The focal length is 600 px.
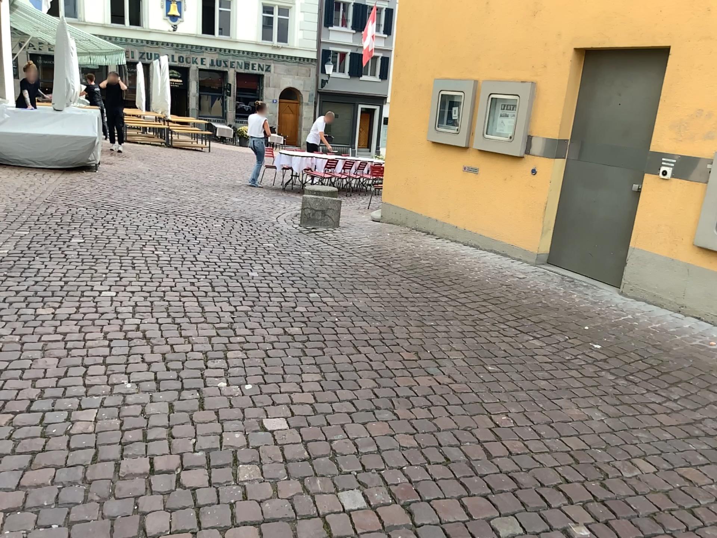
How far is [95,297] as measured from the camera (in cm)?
397

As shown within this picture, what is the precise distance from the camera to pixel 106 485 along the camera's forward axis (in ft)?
6.77

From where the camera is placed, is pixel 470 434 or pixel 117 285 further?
pixel 117 285

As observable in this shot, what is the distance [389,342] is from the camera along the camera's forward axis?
3711 mm

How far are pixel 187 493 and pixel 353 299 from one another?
8.45ft

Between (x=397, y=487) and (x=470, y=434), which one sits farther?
(x=470, y=434)

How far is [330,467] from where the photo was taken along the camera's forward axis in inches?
90.3

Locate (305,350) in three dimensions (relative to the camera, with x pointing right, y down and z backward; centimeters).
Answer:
(-27, 47, -343)

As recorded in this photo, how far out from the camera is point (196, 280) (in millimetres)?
4543

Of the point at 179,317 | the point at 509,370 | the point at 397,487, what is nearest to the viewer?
the point at 397,487

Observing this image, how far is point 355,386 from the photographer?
3018mm

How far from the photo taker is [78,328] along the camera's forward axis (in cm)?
344

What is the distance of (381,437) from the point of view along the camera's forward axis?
255 centimetres

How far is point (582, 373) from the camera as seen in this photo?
3492 mm

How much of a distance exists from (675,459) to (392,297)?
2.43m

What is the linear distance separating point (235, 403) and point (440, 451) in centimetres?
94

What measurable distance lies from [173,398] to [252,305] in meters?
1.46

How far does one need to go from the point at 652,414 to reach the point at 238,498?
2155 millimetres

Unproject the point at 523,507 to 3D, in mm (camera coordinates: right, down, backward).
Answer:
(624, 867, -2176)

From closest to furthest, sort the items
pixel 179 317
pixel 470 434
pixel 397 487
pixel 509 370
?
pixel 397 487 → pixel 470 434 → pixel 509 370 → pixel 179 317

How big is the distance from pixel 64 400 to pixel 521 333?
283 centimetres

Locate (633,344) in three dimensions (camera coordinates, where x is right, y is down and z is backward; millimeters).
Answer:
(1901, 511, -4047)

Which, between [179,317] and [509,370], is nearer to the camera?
[509,370]
